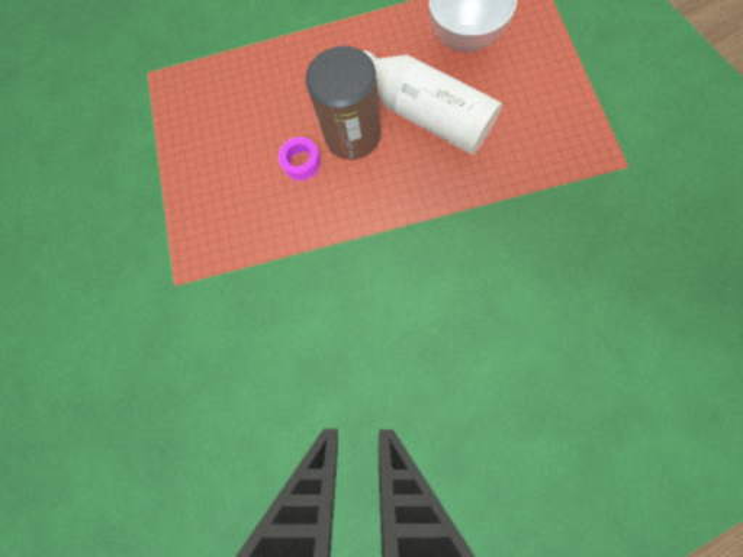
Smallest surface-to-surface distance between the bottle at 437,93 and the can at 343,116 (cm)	1.0
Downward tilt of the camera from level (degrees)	77
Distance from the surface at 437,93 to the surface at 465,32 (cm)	15.9
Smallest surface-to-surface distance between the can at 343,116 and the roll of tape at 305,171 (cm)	1.4
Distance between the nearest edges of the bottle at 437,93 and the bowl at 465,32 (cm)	4.5
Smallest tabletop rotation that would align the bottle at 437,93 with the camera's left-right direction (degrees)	34
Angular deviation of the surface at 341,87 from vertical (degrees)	90
